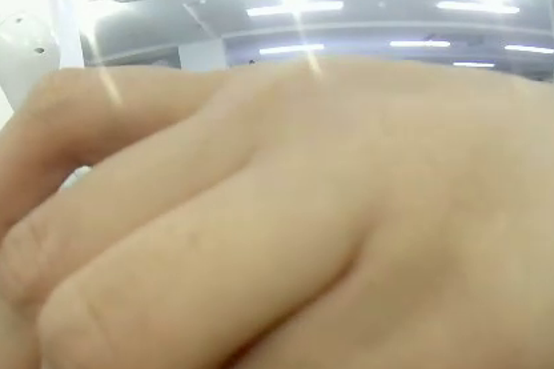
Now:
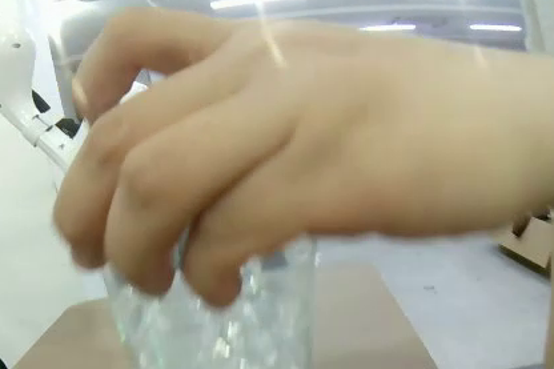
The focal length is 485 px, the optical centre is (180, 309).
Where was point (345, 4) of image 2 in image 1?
[382, 18]
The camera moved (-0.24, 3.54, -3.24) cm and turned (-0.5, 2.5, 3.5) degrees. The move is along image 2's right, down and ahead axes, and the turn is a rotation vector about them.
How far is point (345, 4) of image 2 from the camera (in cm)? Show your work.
Same point in image 1: (382, 18)
Lens distortion: too large to triangulate
Depth ≈ 451.2 cm
